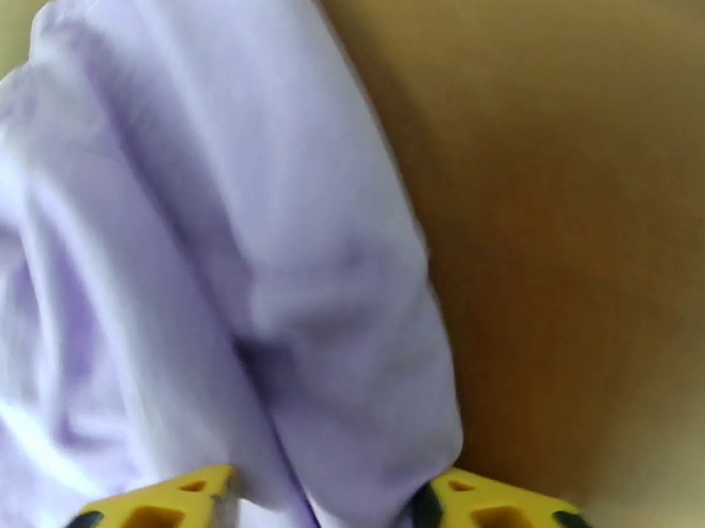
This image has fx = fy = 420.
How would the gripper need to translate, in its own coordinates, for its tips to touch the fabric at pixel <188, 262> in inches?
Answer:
1.5 to the left, 1.7 up, 1.0 forward
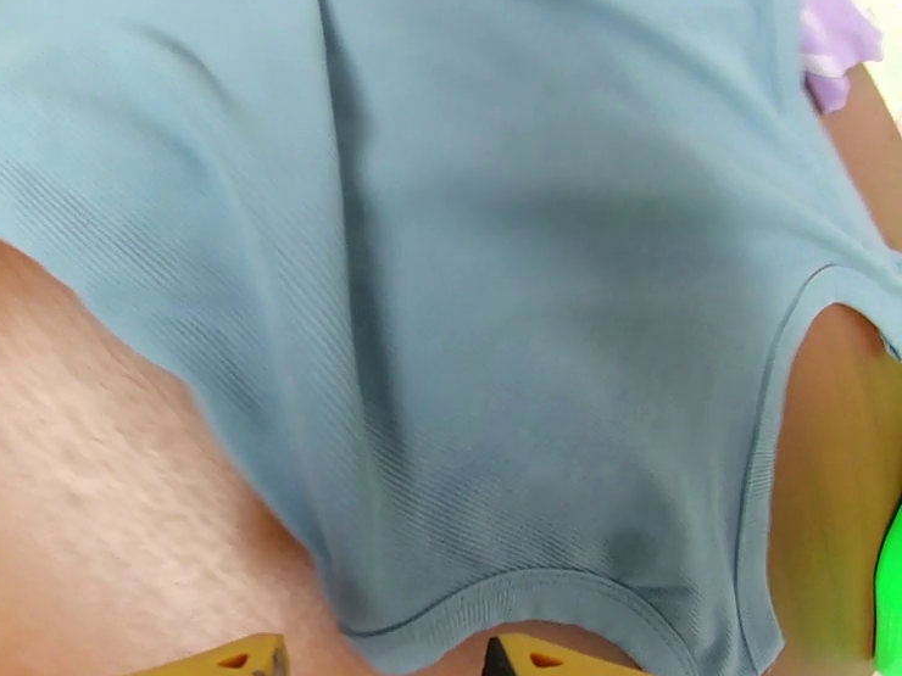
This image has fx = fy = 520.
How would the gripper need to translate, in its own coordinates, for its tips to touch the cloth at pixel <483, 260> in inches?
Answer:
0.7 to the right, 2.1 up, 2.9 forward
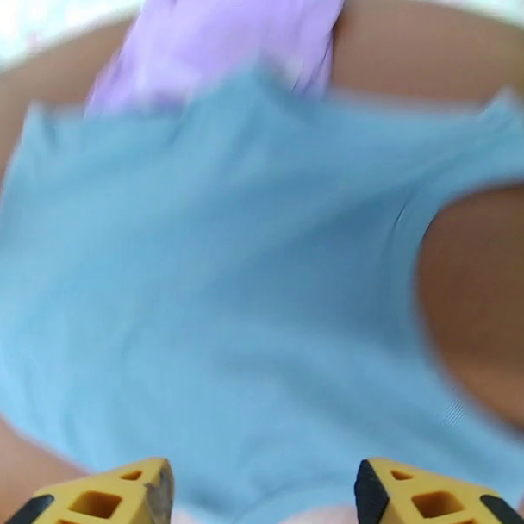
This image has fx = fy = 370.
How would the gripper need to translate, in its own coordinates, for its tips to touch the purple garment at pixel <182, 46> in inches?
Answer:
3.0 to the left, 5.7 up, 9.0 forward
